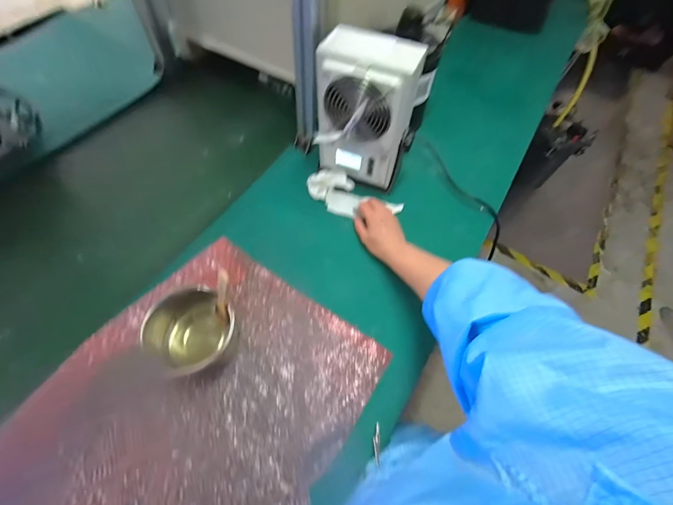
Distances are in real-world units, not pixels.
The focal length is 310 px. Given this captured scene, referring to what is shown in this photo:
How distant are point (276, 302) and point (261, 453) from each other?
0.696ft

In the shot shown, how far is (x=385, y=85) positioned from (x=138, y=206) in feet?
2.51

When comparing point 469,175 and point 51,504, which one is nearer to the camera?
point 51,504

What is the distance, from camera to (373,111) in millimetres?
491

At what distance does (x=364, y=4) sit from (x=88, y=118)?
2.543 feet

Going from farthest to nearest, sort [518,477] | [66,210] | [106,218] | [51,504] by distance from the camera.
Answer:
1. [106,218]
2. [66,210]
3. [51,504]
4. [518,477]

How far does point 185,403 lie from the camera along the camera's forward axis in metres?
0.44

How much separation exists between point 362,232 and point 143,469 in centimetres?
46.4

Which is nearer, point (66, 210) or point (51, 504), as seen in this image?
point (51, 504)

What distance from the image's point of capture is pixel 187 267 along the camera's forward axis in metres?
0.51

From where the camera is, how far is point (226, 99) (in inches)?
36.86

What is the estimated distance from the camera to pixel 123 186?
840 millimetres

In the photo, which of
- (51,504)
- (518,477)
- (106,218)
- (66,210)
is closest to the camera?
(518,477)

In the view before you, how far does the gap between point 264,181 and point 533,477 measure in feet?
2.13

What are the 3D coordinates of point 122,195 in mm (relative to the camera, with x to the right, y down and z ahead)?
(-582, -156, 843)

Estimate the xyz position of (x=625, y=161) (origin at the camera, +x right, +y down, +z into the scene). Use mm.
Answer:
(1942, -609, 2080)

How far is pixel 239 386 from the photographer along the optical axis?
45.1 centimetres

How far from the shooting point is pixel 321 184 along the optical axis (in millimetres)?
628

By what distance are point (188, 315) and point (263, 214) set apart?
305 mm

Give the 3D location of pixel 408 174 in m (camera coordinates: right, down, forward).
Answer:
(0.156, -0.167, 0.667)

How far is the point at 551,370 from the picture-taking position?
0.22 m

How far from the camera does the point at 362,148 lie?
56.9 centimetres

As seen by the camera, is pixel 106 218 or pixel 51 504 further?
pixel 106 218
